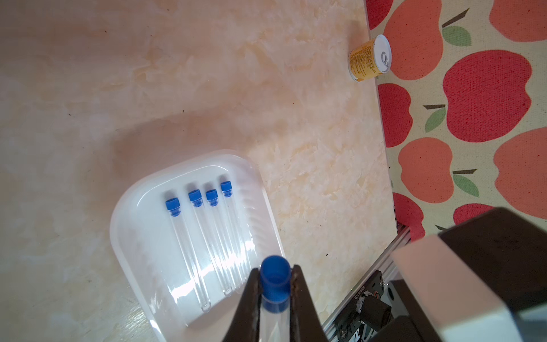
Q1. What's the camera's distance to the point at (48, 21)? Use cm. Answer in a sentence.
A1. In this image, the depth of the point at (48, 21) is roughly 19.1cm.

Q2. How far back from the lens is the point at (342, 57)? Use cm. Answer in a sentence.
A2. The point at (342, 57) sits 44.4cm from the camera.

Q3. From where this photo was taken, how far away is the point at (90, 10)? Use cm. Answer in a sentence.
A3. Relative to the camera, the point at (90, 10) sits at a depth of 20.8cm.

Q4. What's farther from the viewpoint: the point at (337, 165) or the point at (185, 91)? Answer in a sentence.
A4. Of the point at (337, 165) and the point at (185, 91), the one sitting further away is the point at (337, 165).

